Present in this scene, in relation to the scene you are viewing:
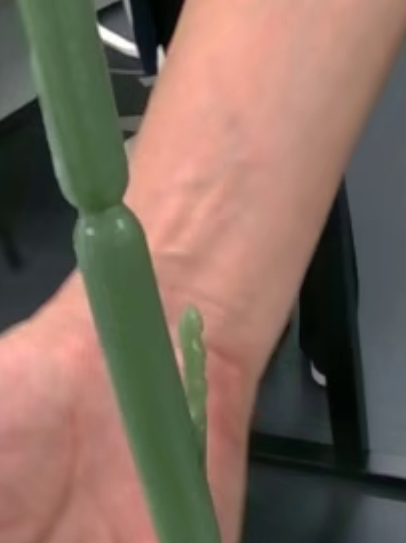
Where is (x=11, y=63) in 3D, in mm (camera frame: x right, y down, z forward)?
(-721, -784, 2935)

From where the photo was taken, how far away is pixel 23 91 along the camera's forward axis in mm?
3022

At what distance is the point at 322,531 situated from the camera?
1.316m

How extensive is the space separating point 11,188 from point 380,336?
56.07 inches

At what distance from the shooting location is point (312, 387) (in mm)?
1601

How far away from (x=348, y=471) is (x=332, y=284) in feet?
1.219

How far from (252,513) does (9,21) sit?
2162 mm

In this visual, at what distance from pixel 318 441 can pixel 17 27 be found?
83.09 inches

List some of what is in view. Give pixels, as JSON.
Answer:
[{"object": "green stem", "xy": [103, 240]}]

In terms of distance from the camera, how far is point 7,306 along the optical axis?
203.5 cm

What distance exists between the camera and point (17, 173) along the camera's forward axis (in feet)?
8.749

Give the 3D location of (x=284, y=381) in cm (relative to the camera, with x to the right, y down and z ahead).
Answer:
(16.6, 22.1, 162.7)

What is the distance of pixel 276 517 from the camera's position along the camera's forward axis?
1356mm

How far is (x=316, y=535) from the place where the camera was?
4.303 feet

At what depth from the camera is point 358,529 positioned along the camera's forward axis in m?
1.306
